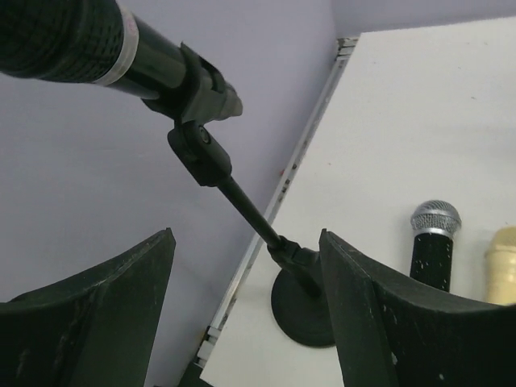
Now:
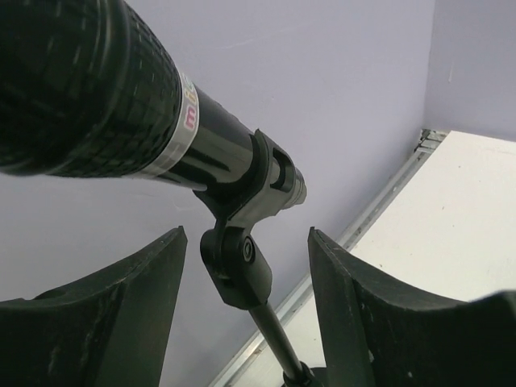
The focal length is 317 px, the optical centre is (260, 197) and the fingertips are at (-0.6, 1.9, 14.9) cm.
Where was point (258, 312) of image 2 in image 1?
[226, 188]
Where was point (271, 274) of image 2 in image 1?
[230, 158]
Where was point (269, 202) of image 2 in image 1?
[209, 102]
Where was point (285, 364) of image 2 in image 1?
[264, 237]
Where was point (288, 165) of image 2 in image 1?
[216, 72]
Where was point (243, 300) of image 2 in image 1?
[211, 175]
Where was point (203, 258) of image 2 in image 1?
[173, 148]
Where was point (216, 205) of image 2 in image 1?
[169, 110]
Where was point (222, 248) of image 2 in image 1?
[185, 137]
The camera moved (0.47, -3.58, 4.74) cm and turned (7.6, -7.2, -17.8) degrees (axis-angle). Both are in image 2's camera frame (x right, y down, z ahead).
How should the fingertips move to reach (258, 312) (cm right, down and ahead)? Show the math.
Match in image 1: (226, 188)
Lens distortion: small
Corrected for the turn = (226, 188) rotated by (-7.6, 7.2, 17.8) degrees = (263, 226)
Parallax in y = 226 - 312 = -86 px
Pixels from centre = 226 - 197 = 29 px
Depth = (focal length · move down - pixels from centre · move ahead) / parallax = (317 · (-3.58) - 29 · 4.74) / (-86) = (-1134.86 - 137.46) / (-86) = -1272.32 / (-86) = 14.8 cm
Right of the camera = (x - centre x) · depth / focal length = (258 - 260) · 14.8 / 317 = -0.1 cm
Down from the camera = (y - centre y) · depth / focal length = (312 - 197) · 14.8 / 317 = 5.4 cm
Offset = (right, down, depth) - fingertips = (-0.1, 5.4, 14.8) - (-0.6, 1.9, 14.9) = (0.5, 3.5, -0.1) cm
Between the fingers? no
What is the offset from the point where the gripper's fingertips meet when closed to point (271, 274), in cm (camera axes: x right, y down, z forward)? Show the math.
Match in image 1: (230, 158)
Lens distortion: small
Corrected for the turn = (230, 158) rotated by (-7.6, 7.2, 17.8) degrees = (276, 199)
Parallax in y = 199 - 274 = -75 px
Pixels from centre = 199 - 197 = 2 px
Depth = (focal length · move down - pixels from centre · move ahead) / parallax = (317 · (-3.58) - 2 · 4.74) / (-75) = (-1134.86 - 9.48) / (-75) = -1144.34 / (-75) = 15.3 cm
Right of the camera = (x - centre x) · depth / focal length = (271 - 260) · 15.3 / 317 = 0.5 cm
Down from the camera = (y - centre y) · depth / focal length = (274 - 197) · 15.3 / 317 = 3.7 cm
Offset = (right, down, depth) - fingertips = (0.5, 3.7, 15.3) - (-0.6, 1.9, 14.9) = (1.1, 1.8, 0.4) cm
Between the fingers? maybe
